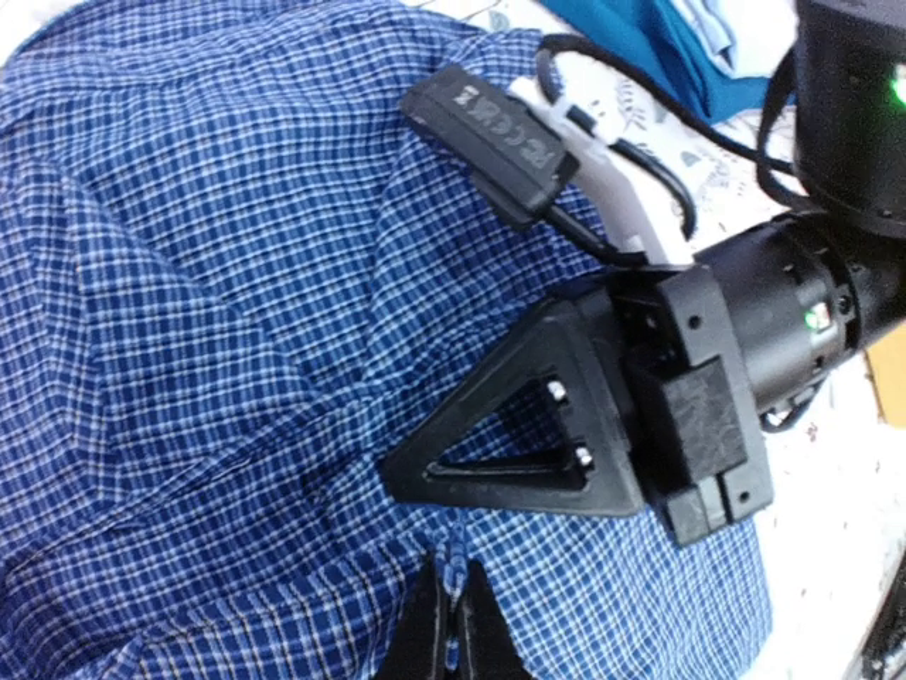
As a diptych made by cutting this image in two, which panel omits the part of the solid bright blue cloth at [646, 31], right or left?
Answer:
left
Would the test x > width / 2 evaluate to true for the blue checked shirt at [252, 276]?
Answer:
no
Should a rope on the blue checked shirt at [252, 276] be pulled rightwards to centre it in the frame?
Answer:
yes
